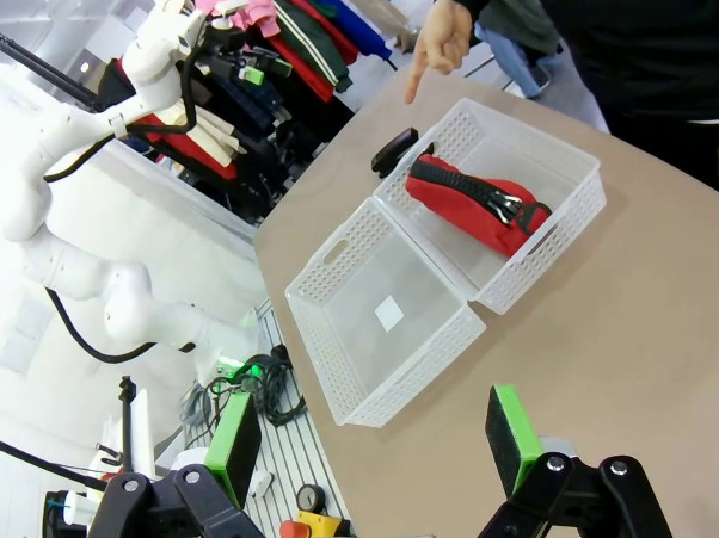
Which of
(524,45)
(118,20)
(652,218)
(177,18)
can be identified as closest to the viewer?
(652,218)

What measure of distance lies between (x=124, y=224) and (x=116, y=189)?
0.561ft

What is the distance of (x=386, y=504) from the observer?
0.475 m

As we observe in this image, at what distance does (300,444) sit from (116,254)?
1.450 m

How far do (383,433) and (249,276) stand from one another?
1.758 metres

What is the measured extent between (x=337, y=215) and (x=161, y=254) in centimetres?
137.9

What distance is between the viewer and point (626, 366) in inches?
14.36

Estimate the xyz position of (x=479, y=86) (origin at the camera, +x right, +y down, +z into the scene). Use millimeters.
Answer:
(223, -342, 741)

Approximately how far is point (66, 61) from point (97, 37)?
1.271ft

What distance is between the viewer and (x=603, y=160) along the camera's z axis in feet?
1.602

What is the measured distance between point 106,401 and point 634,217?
264.3 centimetres

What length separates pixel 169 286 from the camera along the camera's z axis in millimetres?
1978

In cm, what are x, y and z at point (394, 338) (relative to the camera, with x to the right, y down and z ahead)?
(4.9, 9.6, 59.8)

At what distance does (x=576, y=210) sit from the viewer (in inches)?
17.12

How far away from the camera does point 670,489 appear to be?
0.909ft

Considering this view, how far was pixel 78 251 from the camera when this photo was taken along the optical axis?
2.645 feet

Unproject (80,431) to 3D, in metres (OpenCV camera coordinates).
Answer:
(-1.719, 0.988, 2.149)

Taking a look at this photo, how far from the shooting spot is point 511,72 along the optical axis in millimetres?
1853

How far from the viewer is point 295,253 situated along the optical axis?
0.891m

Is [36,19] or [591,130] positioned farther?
[36,19]

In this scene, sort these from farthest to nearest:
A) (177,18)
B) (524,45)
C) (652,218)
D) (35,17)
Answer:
(35,17), (524,45), (177,18), (652,218)

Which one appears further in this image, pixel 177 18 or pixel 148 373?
pixel 148 373
